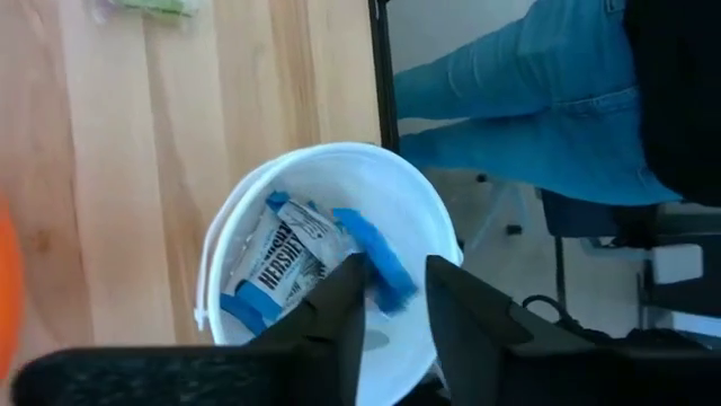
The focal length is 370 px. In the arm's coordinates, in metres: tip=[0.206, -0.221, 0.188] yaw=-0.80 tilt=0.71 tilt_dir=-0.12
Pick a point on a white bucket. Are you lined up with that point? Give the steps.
White bucket: at (352, 175)
Where the gripper would land if lowered straight down: (239, 250)
Gap right in the picture ≈ 0.052 m
Gap up in the picture ≈ 0.047 m
Picture right, in the arm's axes = (cos(yaw), sin(yaw)) = (cos(-0.80), sin(-0.80)) = (0.697, -0.717)
Picture up, in the arm's axes = (-sin(yaw), cos(yaw)) = (0.717, 0.697)
Move = gap right × picture right + gap up × picture up = 0.052 × (0.697, -0.717) + 0.047 × (0.717, 0.697) = (0.070, -0.005) m
Goal = tip + move = (0.206, -0.221) + (0.070, -0.005) = (0.276, -0.226) m
Length of the move = √(0.070² + (-0.005)²) = 0.070 m
Lined up (within 0.02 m)? 0.070 ≥ 0.02, so no
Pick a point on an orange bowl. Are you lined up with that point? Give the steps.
Orange bowl: at (11, 257)
Where the gripper would land if lowered straight down: (239, 250)
Gap right in the picture ≈ -0.097 m
Gap up in the picture ≈ 0.004 m
Picture right, in the arm's axes = (cos(yaw), sin(yaw)) = (cos(-0.80), sin(-0.80)) = (0.697, -0.717)
Picture up, in the arm's axes = (-sin(yaw), cos(yaw)) = (0.717, 0.697)
Move = gap right × picture right + gap up × picture up = -0.097 × (0.697, -0.717) + 0.004 × (0.717, 0.697) = (-0.065, 0.072) m
Goal = tip + move = (0.206, -0.221) + (-0.065, 0.072) = (0.141, -0.149) m
Length of the move = √((-0.065)² + 0.072²) = 0.097 m
Lined up (within 0.02 m)? 0.097 ≥ 0.02, so no
